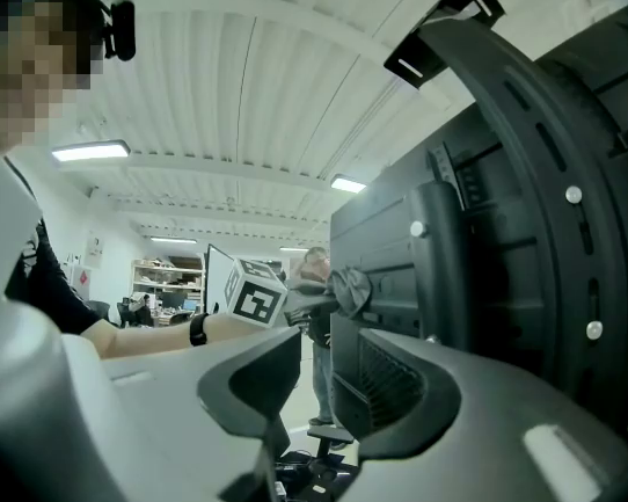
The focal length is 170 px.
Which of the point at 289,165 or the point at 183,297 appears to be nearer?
the point at 289,165

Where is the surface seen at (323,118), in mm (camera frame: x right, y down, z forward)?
(70, -1248, 1408)

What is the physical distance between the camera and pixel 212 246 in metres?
1.197

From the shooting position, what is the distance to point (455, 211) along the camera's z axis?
0.115 meters

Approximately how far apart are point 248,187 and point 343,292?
2715mm

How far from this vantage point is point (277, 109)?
1.304 metres

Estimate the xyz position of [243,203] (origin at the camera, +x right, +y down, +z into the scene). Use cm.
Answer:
(-130.0, -86.0, 308.0)

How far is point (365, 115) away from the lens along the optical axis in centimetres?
133.1

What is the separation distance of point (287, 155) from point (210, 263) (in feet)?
4.943

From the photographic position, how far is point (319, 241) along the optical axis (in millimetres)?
4872

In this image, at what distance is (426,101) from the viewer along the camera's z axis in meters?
1.022

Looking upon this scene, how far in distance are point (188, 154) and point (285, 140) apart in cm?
124.7

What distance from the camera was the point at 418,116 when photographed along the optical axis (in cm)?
123.2

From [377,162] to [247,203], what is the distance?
231.6cm

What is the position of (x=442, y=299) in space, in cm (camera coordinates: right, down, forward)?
(9.4, 3.7, 10.8)

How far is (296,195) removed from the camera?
2828mm

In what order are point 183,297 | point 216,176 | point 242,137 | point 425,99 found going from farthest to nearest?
point 183,297, point 216,176, point 242,137, point 425,99

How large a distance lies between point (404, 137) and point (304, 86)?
115.6cm

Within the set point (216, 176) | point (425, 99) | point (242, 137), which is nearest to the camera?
point (425, 99)

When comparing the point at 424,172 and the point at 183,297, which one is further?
the point at 183,297

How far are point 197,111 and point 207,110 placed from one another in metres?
0.110

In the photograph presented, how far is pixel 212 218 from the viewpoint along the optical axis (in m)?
3.247

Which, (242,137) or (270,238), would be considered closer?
(242,137)
